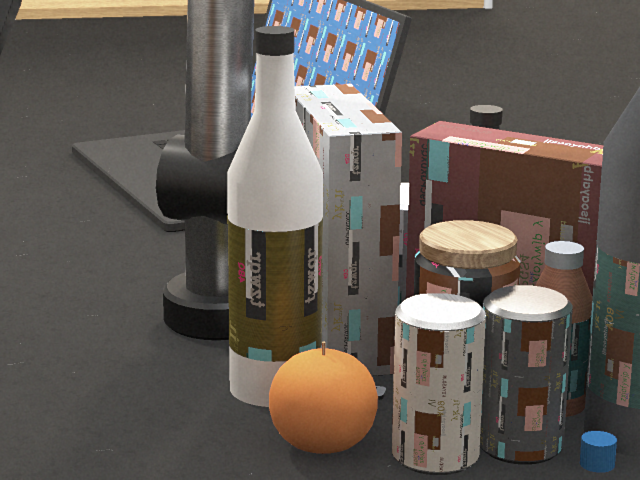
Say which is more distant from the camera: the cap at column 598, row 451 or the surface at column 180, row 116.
The surface at column 180, row 116
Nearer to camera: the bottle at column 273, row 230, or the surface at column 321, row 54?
The bottle at column 273, row 230
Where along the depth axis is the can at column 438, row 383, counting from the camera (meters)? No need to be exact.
Approximately 1.1 m
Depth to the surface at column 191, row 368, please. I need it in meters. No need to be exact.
Approximately 1.4 m
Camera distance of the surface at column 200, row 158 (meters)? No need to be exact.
Approximately 1.4 m
